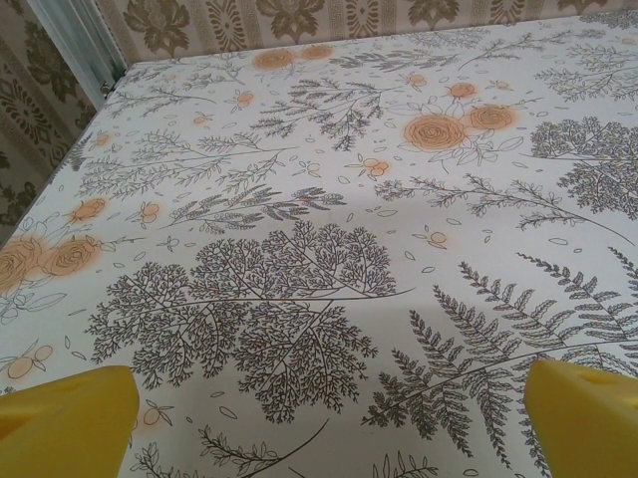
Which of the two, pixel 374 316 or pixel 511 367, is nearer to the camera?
pixel 511 367

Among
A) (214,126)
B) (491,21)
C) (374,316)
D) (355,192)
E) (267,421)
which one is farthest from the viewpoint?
(491,21)

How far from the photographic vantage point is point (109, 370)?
0.086 meters

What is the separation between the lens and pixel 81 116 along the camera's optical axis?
1.363 feet

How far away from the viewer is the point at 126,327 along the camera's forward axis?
19.4 centimetres

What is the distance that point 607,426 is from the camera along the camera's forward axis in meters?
0.066

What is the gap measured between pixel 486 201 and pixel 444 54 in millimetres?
177

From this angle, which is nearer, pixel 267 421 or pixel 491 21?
pixel 267 421

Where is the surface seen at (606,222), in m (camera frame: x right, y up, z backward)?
(0.147, 0.009, -0.198)

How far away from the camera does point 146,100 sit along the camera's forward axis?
34.2 cm

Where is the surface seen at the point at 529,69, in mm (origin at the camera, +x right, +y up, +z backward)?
(161, 133, -299)

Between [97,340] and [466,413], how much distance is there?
17.3 centimetres

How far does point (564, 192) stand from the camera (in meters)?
0.215

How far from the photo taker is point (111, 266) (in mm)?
220

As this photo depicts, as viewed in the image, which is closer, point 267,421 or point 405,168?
point 267,421

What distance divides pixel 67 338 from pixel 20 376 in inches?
0.96

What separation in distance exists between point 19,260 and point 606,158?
1.171 ft

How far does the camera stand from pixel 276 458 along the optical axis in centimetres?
14.8

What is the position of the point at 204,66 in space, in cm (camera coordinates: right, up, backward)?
(-11.3, 16.7, -37.0)

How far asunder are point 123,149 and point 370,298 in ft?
0.747

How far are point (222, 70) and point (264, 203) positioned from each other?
0.628 feet

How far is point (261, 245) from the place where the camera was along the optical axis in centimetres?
21.7

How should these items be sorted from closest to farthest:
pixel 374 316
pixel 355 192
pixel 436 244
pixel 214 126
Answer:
pixel 374 316 < pixel 436 244 < pixel 355 192 < pixel 214 126
